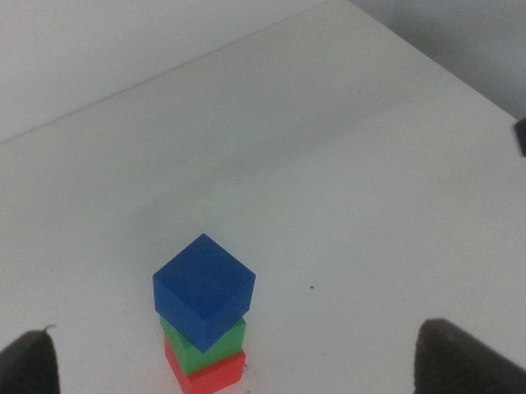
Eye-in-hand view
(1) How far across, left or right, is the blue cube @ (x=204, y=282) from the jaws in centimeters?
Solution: My estimate is 1.2 cm to the left.
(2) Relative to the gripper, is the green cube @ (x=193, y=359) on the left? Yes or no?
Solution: Yes
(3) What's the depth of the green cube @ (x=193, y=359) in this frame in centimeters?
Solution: The depth is 42.9 cm.
